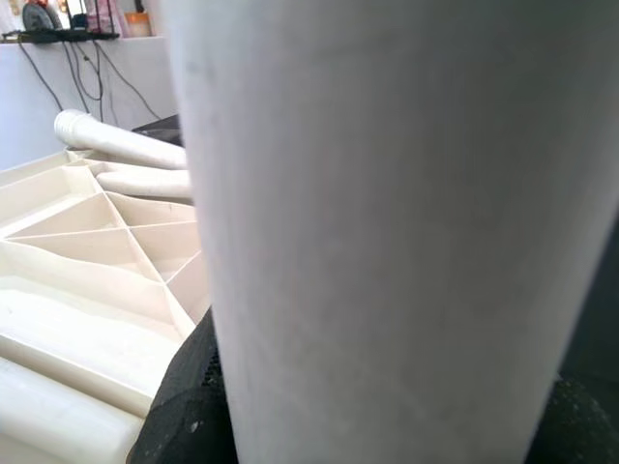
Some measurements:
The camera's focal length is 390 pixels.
Prompt: State how much farther from the camera the spot at pixel 107,337 is than the spot at pixel 232,264. Answer in a sentence.
Response: Compared with the spot at pixel 232,264, the spot at pixel 107,337 is farther from the lens by 16 centimetres.

Prompt: Checking: how far is the spot at pixel 95,167 from my camera right now? Answer in a sentence.
Response: The z-distance from the camera to the spot at pixel 95,167 is 41 centimetres.

Prompt: From the camera, how far is the spot at pixel 113,314? Answer in a sentence.
Response: From the lens, the spot at pixel 113,314 is about 23 centimetres away.

Prompt: Not the pixel distance, the real one: how far is the spot at pixel 113,314 from the spot at pixel 232,264? Answer in a sentence.
Response: Measured in 3D, the distance from the spot at pixel 113,314 to the spot at pixel 232,264 is 22 centimetres.

Prompt: depth of the spot at pixel 397,404
Answer in a sentence.
Response: From the viewpoint of this photo, the spot at pixel 397,404 is 5 centimetres away.

Prompt: What is the distance between the spot at pixel 107,337 and the spot at pixel 593,85, measured point to point? Answer in a sentence.
Response: The distance separating the spot at pixel 107,337 and the spot at pixel 593,85 is roughly 24 centimetres.

